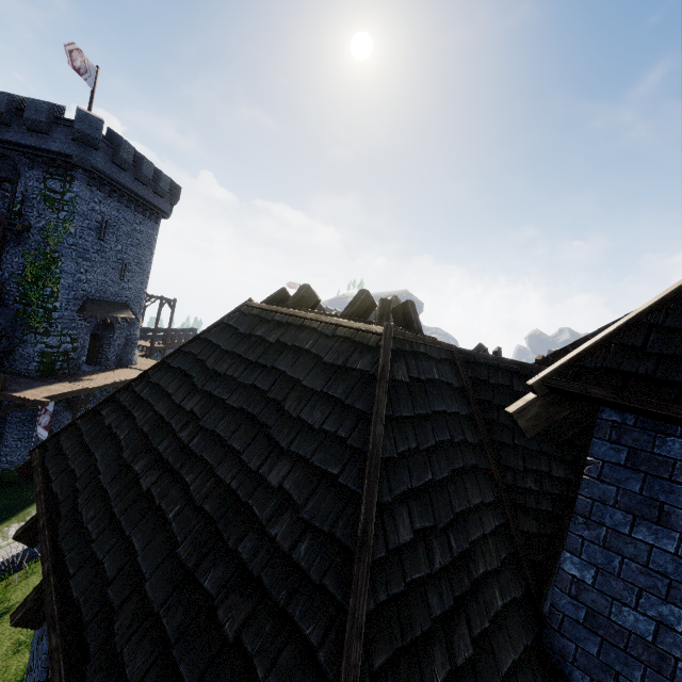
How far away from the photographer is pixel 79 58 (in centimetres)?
2120

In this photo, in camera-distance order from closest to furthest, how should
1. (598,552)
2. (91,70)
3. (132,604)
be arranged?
(132,604) < (598,552) < (91,70)

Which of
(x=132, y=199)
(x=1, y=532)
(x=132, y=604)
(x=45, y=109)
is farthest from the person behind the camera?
(x=132, y=199)

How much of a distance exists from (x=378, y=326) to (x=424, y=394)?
847 mm

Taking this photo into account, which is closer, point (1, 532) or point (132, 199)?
point (1, 532)

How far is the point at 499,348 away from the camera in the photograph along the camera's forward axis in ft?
35.2

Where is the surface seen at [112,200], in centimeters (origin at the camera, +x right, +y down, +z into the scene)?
(-1681, -1031, 2508)

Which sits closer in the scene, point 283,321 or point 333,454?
point 333,454

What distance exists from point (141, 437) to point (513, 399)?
15.7ft

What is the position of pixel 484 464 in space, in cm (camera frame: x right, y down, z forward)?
(160, 137, 379)

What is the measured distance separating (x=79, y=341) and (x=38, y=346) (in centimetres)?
286

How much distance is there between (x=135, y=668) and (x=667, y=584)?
4050mm

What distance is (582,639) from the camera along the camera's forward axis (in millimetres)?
3020

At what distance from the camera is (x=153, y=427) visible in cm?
438

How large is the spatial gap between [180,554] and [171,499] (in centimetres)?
65

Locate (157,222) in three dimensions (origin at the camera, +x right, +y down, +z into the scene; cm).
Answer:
(-1650, -1067, 3061)

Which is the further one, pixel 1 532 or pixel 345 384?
pixel 1 532

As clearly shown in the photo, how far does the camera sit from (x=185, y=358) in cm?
530

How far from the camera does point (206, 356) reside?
500 centimetres

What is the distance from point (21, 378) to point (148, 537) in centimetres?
2575

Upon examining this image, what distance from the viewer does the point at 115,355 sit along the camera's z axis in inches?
1155

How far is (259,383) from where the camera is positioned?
12.8ft

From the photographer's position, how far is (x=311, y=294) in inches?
206
